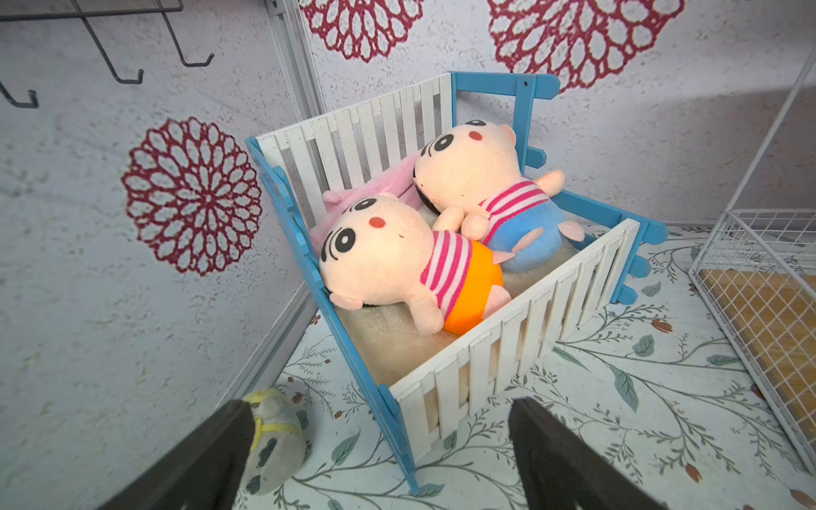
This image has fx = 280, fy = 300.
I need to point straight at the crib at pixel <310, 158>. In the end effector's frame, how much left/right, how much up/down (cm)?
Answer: It's 9.2cm left and 2.9cm up in the gripper's frame.
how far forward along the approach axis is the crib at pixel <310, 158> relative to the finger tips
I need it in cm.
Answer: Estimated 28.6cm.
